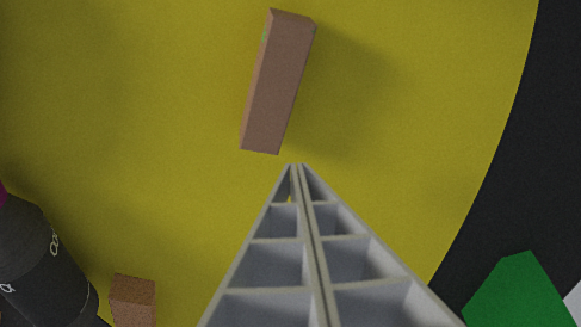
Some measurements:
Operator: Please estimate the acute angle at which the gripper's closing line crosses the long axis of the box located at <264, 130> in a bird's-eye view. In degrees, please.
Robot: About 75°.
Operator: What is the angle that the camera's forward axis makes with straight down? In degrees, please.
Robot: About 37°.
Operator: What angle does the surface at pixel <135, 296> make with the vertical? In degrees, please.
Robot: About 1°.
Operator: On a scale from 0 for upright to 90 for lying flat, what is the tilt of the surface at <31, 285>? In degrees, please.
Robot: About 47°.
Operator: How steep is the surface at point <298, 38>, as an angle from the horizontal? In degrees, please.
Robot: About 0°.
